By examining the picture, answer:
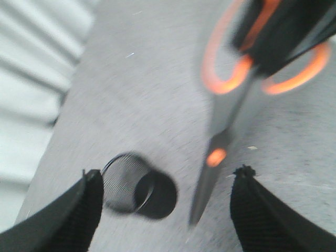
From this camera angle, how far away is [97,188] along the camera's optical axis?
0.329 feet

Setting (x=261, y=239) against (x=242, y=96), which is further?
(x=242, y=96)

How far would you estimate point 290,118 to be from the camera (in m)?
0.402

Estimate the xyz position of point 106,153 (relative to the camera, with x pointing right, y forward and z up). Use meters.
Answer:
(-0.123, 0.513, -0.075)

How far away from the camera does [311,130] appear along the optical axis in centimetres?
38.3

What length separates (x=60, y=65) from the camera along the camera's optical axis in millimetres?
652

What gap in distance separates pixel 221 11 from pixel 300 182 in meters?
0.387

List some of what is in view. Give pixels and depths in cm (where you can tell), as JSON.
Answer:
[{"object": "bucket", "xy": [132, 185]}, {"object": "scissors", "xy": [223, 121], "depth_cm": 19.9}]

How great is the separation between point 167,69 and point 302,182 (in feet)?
1.078

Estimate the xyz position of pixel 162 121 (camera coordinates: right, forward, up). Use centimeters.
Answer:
(-1.2, 49.4, -1.2)

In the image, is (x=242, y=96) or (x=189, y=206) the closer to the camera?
(x=242, y=96)

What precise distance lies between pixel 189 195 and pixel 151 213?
6.5 cm

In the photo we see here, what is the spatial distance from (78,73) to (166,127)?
0.314 metres

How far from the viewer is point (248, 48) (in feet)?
0.502

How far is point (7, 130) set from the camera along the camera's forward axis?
1.655ft

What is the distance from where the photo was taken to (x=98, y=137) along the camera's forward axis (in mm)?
540

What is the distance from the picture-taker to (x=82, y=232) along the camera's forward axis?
0.088 metres

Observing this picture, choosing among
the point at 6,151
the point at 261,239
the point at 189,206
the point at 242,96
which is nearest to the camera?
the point at 261,239
